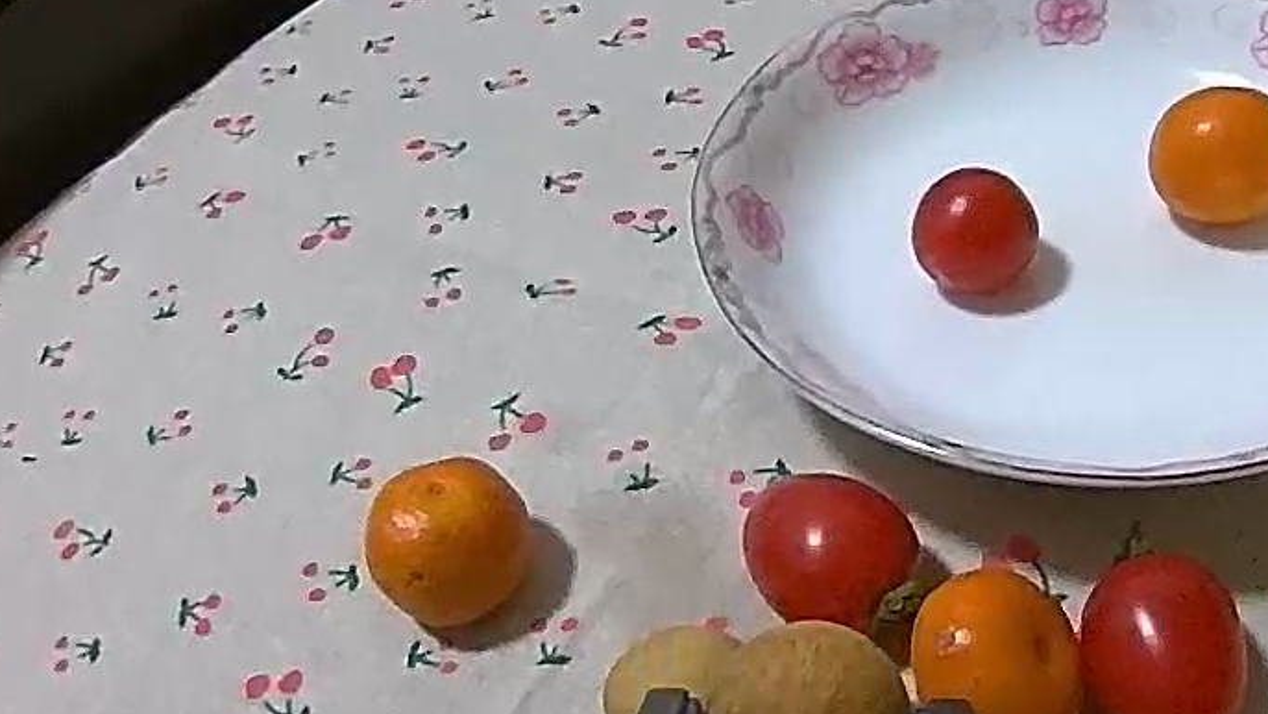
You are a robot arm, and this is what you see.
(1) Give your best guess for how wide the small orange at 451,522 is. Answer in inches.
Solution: 1.4 inches
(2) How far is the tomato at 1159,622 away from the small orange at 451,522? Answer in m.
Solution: 0.138 metres
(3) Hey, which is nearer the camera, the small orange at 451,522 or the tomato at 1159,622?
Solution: the tomato
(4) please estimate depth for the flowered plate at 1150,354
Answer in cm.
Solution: 30.0 centimetres
